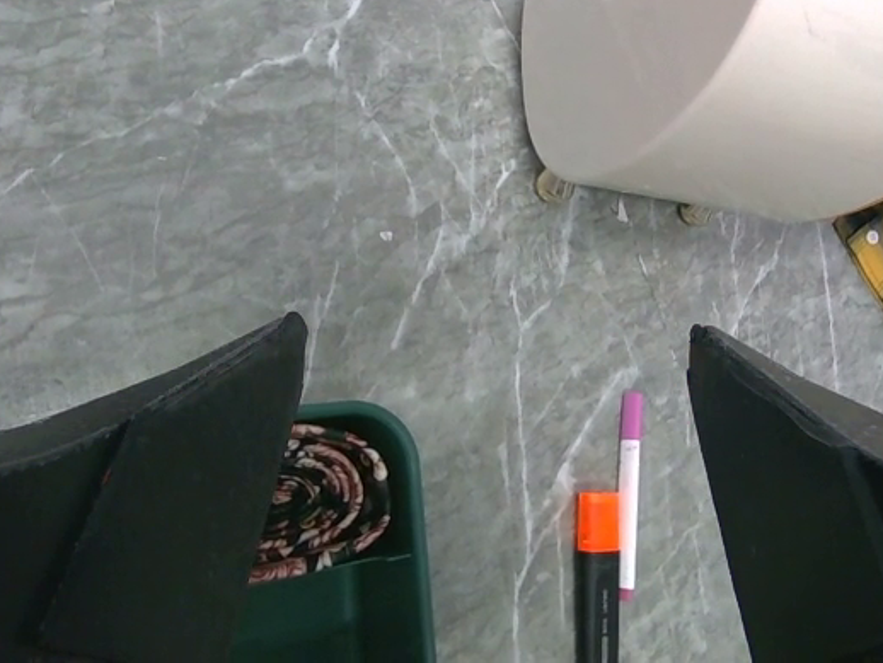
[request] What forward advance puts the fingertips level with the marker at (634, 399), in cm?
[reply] 12.4 centimetres
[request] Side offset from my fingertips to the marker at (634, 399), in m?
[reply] right: 0.078 metres
